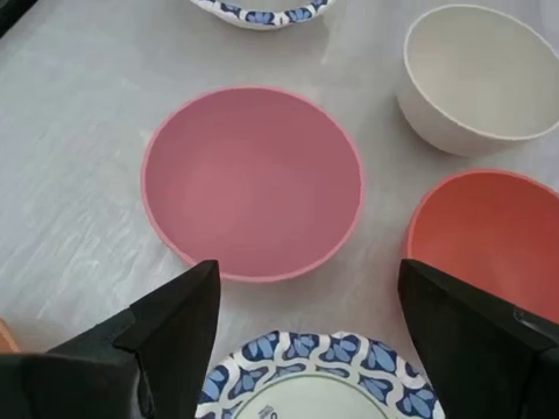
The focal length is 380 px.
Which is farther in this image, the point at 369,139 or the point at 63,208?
the point at 369,139

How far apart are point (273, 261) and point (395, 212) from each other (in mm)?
129

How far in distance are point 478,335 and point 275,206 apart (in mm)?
269

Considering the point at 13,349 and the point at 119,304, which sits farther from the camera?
the point at 119,304

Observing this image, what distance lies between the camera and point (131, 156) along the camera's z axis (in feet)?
1.111

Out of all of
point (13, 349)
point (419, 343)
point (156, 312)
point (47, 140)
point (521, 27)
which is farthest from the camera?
point (521, 27)

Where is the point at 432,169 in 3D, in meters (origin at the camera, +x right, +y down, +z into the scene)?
(0.154, -0.040, 0.381)

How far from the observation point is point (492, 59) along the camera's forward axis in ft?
1.352

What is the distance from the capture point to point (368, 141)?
0.383 metres

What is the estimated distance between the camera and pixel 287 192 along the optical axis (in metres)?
0.341

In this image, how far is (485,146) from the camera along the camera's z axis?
0.341 metres

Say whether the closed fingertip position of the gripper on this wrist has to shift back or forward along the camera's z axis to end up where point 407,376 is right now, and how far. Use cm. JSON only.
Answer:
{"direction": "forward", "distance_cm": 14.8}

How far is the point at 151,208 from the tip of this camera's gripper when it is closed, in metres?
0.170

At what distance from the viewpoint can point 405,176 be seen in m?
0.372

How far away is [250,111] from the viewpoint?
318 mm

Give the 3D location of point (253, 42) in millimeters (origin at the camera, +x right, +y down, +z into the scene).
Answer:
(-29, -185, 417)

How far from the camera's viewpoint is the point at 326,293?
313 millimetres

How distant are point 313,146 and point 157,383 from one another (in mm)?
274

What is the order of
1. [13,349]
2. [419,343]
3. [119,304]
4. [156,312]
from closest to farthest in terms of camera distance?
[156,312] → [419,343] → [13,349] → [119,304]

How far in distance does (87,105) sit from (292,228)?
227 mm

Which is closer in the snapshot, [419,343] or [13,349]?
[419,343]

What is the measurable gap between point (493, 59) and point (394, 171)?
0.178 metres

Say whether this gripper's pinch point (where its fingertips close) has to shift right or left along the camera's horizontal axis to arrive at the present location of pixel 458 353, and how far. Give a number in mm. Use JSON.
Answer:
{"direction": "right", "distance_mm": 28}

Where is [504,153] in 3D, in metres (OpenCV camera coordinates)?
(0.240, -0.060, 0.403)

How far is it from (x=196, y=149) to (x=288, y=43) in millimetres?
190

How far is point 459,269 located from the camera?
13.11 inches

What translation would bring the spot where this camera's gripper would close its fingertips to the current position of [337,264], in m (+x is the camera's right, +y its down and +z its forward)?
(0.041, 0.028, 0.216)
